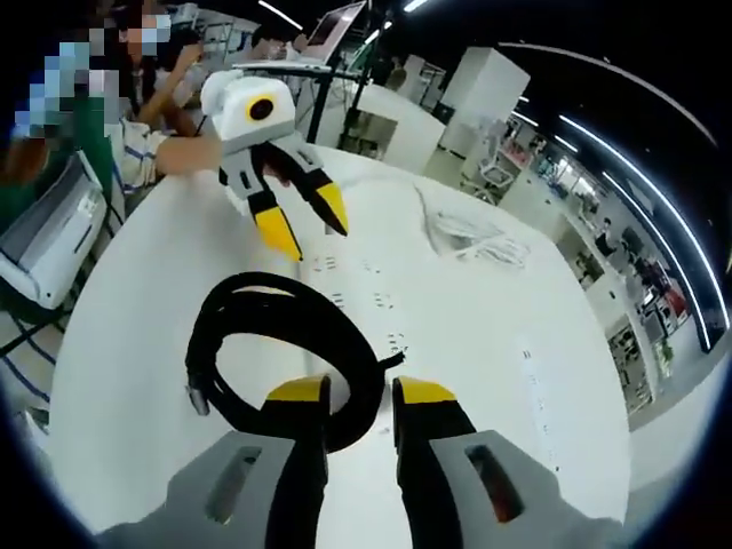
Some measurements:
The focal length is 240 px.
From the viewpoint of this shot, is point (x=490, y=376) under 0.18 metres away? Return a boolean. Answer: False
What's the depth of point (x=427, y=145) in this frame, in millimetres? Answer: 1740 millimetres
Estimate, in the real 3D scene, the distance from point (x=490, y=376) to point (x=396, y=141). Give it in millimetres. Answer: 1895 millimetres
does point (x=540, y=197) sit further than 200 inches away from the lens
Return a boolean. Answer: False
